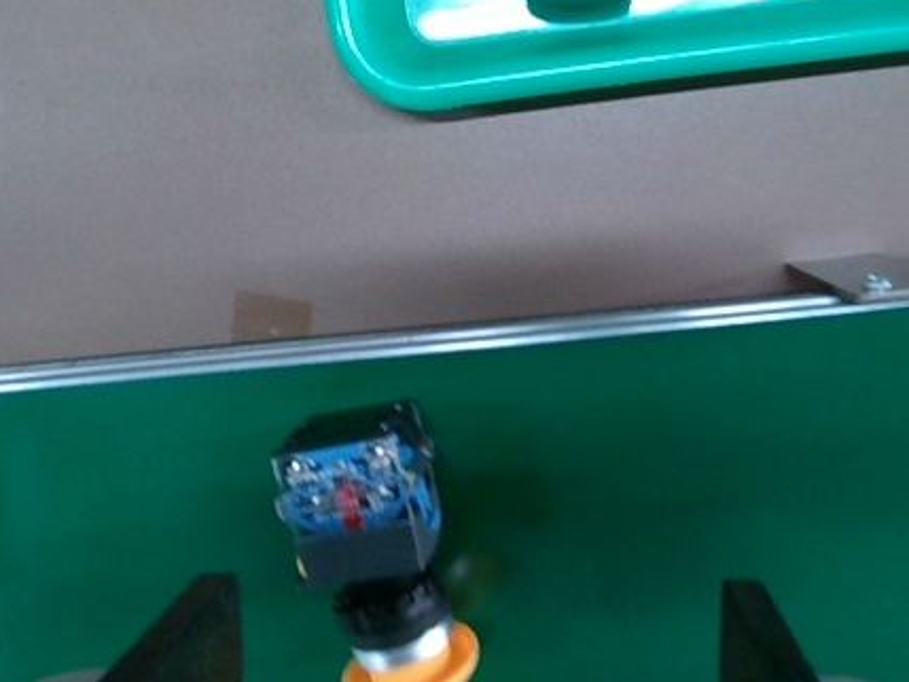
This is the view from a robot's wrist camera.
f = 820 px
Measured against the claw, the belt located at column 579, row 553 lies right.
The approach depth from the fingertips to the belt located at column 579, row 553 is about 71 mm.
